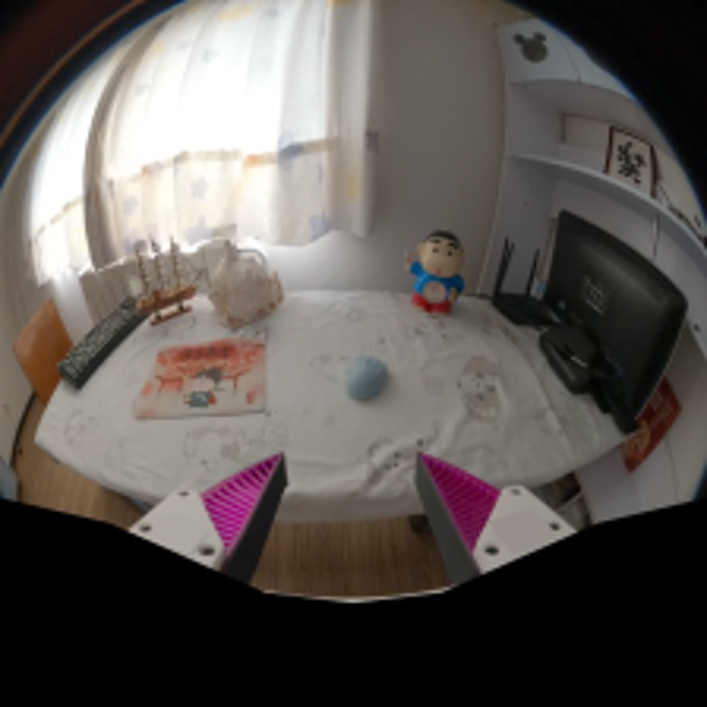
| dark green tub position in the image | No dark green tub in this image. |
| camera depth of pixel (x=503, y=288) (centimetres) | 101 |
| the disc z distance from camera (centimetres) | No disc visible. |
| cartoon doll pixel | (x=440, y=276) |
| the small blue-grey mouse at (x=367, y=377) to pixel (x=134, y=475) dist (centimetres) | 43 |
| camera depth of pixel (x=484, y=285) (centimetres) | 101 |
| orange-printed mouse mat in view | YES. |
